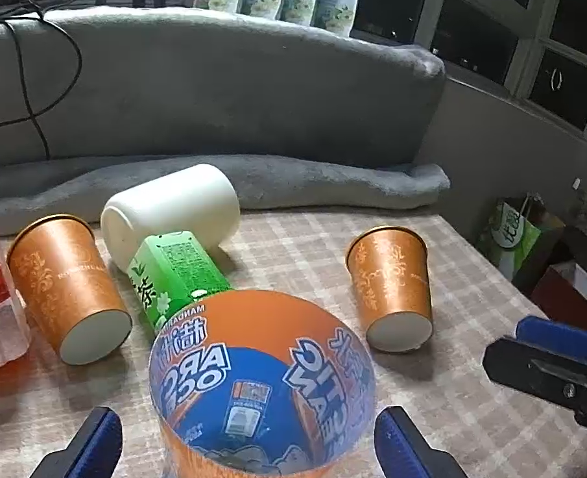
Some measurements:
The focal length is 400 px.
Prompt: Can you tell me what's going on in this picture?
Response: A gripper is positioned around a colourful printed cup above a plaid surface, where several other drink containers are scattered in front of grey fabric.

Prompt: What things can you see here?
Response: I can see copper-coloured paper cups, a white cylindrical container, a green carton, a blue-and-orange printed cup, a plaid cloth and some grey fabric.

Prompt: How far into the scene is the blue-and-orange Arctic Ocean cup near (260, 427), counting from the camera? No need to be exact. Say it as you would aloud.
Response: Ten centimetres.

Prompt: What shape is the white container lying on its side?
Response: It is a cylinder with rounded edges.

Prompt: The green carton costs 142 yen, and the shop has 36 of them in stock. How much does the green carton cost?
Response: The green carton costs 142 yen.

